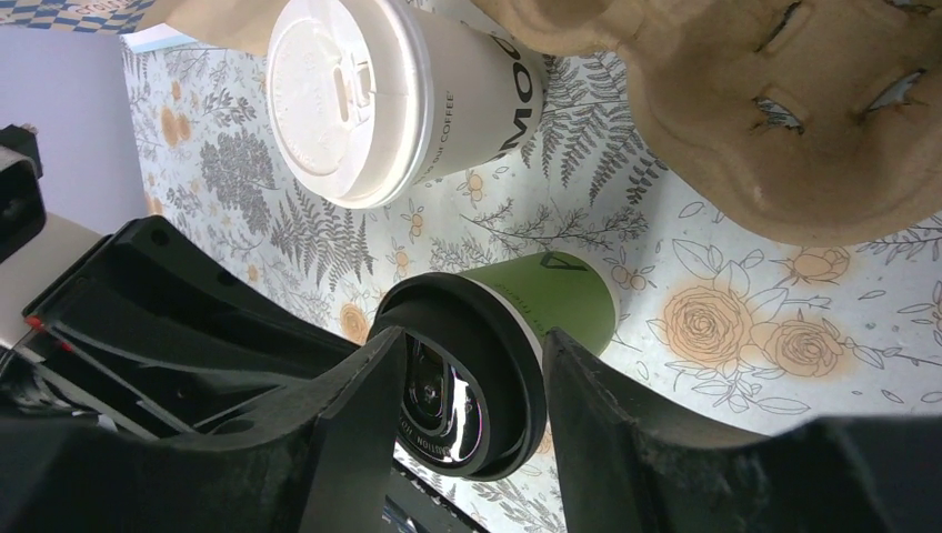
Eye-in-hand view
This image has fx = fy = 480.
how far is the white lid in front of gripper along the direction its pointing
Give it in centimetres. 9.0 centimeters
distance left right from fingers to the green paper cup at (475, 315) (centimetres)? right 0.1 centimeters
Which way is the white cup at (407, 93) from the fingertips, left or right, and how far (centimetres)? left 2.3 centimeters
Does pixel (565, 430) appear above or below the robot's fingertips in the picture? below
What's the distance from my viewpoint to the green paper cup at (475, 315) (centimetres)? 17.8 centimeters
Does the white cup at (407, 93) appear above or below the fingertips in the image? above
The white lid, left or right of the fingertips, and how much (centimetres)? left 4.9 centimeters
